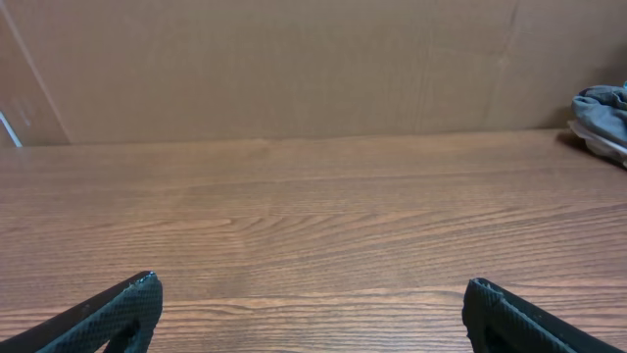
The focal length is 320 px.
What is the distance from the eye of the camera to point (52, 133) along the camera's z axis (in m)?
0.598

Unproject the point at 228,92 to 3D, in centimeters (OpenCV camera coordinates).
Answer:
(-15.4, -15.2, 57.1)

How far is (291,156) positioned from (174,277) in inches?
11.45

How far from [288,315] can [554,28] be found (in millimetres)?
645

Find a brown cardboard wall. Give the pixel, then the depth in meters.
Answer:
(295, 69), 0.554 meters

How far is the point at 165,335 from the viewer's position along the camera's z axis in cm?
26.5

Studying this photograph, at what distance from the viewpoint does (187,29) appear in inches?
20.10

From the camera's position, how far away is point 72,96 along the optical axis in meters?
0.560

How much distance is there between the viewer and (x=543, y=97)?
0.619m

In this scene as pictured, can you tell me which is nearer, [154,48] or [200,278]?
[200,278]

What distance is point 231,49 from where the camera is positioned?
53.1 cm

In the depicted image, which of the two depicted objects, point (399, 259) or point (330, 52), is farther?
point (330, 52)

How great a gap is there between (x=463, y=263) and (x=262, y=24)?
45.2 cm

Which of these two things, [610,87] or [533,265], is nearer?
[533,265]

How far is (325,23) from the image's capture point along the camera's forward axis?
1.697ft

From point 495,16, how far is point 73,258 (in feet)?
2.291

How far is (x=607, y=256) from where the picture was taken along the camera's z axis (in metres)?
0.337

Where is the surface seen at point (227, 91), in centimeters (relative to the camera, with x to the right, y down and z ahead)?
(-15.6, -15.3, 56.9)
